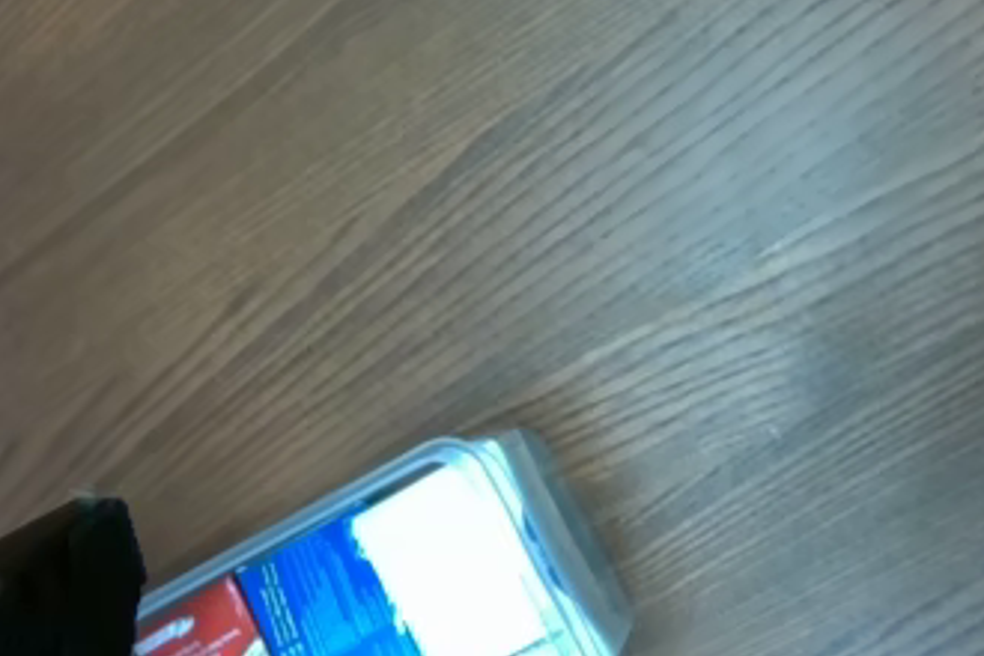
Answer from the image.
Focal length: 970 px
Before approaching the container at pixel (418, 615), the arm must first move 76 millimeters to the left and 280 millimeters down.
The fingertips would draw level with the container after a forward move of 244 millimeters.
